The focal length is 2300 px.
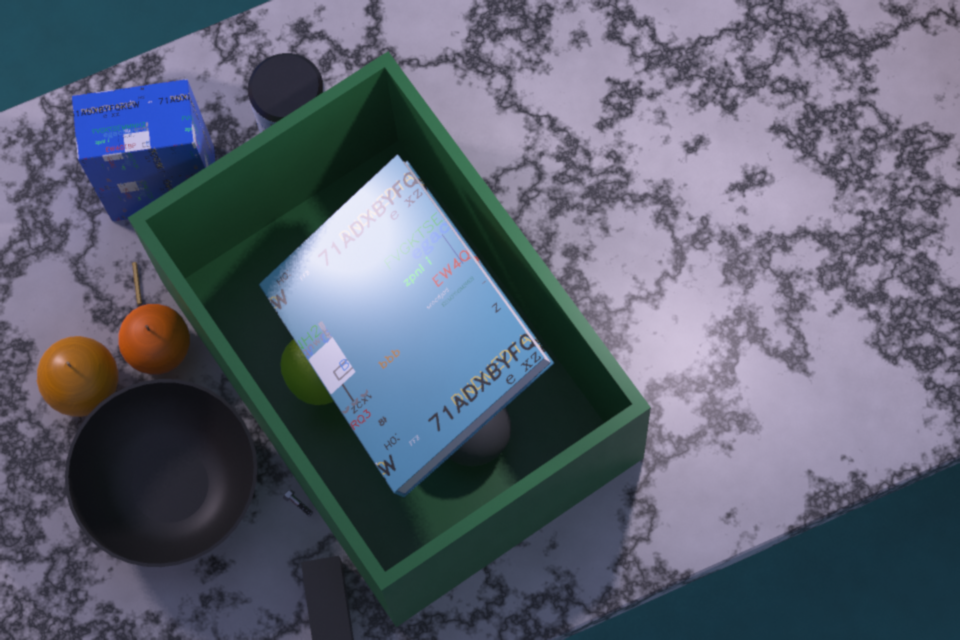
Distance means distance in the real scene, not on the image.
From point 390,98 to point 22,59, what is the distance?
3.759ft

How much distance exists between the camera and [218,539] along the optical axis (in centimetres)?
195.9

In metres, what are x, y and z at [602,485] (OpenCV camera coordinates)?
(0.106, 0.143, 1.997)

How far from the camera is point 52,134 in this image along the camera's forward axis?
6.948ft

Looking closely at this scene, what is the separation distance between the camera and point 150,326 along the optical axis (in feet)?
6.56

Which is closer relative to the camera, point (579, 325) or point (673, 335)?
point (579, 325)

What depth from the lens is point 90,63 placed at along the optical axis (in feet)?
9.88

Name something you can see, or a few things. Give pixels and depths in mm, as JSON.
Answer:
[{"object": "box", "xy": [140, 143], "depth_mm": 1944}, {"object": "bolt", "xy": [297, 502], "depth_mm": 1999}]

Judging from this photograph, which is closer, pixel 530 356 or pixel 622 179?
pixel 530 356

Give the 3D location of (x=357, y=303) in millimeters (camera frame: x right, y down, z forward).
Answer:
(-101, -14, 1908)

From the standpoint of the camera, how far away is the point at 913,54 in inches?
83.12

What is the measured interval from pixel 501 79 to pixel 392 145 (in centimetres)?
11.9

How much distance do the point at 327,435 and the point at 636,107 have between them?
41.4 centimetres

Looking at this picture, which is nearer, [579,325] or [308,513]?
[579,325]

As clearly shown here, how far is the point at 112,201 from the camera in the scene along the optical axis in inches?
80.42

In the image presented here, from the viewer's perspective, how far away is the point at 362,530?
199.4 centimetres

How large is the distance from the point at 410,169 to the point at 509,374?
223mm

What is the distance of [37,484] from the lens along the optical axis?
2019 millimetres
